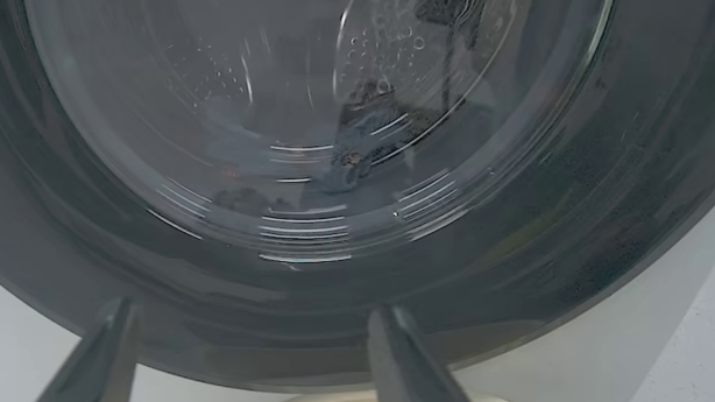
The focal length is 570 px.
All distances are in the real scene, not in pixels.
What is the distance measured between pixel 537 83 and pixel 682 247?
0.17 m

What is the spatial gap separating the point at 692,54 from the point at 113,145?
0.32 meters

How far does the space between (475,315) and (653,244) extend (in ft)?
0.37

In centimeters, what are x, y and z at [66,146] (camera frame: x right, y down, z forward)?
(-17.0, -3.2, 32.1)

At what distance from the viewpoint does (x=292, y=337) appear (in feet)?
1.23

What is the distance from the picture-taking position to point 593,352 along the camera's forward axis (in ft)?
1.58

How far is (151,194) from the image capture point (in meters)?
0.35

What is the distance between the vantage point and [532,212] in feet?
1.23

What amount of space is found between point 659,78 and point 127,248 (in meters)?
0.31

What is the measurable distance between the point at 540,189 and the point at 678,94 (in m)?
0.09

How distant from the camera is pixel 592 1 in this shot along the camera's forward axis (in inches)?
13.45

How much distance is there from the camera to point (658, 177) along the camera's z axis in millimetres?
350

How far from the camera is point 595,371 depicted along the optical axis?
0.49 metres

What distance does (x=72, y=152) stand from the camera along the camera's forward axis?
32.3cm

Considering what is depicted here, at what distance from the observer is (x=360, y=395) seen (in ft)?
1.44

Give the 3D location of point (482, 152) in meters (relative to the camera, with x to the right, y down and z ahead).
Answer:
(0.079, -0.030, 0.388)

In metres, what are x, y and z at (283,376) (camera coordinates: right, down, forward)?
(-0.051, 0.123, 0.386)

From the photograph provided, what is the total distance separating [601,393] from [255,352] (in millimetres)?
315
